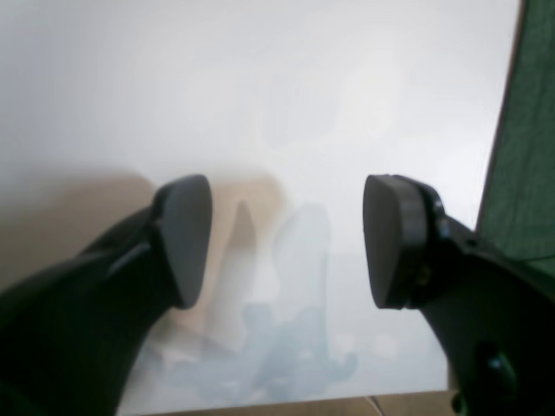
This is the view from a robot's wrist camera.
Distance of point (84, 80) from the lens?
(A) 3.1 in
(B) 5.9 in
B
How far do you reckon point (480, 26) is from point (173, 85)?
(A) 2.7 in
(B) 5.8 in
B
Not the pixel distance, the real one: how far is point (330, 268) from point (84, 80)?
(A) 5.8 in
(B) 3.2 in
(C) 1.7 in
A
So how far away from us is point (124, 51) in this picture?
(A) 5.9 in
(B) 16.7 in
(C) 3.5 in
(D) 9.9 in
A
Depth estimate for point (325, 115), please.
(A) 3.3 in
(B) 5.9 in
B
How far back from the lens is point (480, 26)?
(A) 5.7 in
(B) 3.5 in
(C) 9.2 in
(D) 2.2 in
A
